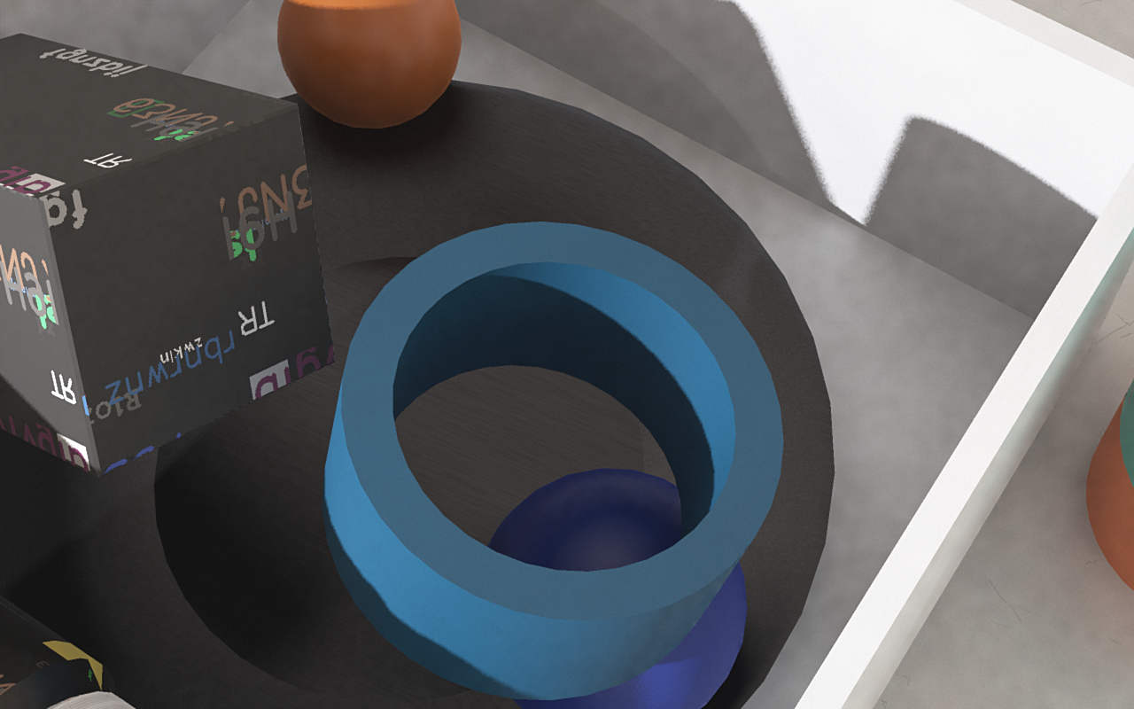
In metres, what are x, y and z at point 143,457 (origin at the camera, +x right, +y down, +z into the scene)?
(-0.122, 0.030, 0.543)

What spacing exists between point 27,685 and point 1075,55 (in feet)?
0.947

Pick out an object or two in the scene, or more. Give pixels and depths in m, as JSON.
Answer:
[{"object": "box", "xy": [146, 253], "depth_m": 0.412}]

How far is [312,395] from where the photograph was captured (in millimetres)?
553

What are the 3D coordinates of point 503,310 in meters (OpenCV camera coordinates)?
(-0.015, -0.010, 0.443)

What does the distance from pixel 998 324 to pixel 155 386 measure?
0.265 meters

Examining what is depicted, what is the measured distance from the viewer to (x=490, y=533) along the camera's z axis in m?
0.532

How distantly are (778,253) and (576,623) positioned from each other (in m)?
0.220

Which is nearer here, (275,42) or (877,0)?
(877,0)

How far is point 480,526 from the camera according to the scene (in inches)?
20.98

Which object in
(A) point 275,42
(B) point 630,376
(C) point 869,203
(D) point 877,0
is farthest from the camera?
(A) point 275,42

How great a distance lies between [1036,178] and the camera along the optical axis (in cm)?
51.3

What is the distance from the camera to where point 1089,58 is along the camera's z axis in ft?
1.535

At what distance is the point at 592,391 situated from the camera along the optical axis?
1.814 feet

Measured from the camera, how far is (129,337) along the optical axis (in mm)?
414

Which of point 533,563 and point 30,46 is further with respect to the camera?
point 30,46

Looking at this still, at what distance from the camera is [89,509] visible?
1.741 feet

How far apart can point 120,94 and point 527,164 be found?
6.19 inches
